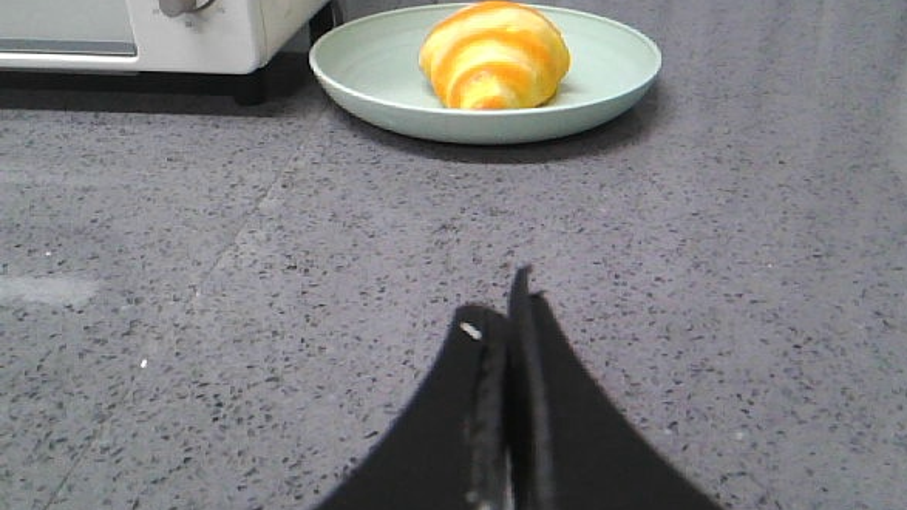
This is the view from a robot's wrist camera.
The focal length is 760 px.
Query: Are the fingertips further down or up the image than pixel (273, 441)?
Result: up
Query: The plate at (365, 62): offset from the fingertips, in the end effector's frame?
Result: 80 millimeters to the left, 39 millimeters down, 348 millimeters forward
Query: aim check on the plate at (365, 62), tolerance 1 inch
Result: no
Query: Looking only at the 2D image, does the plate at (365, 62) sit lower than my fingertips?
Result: no
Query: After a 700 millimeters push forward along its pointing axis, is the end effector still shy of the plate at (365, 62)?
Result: no
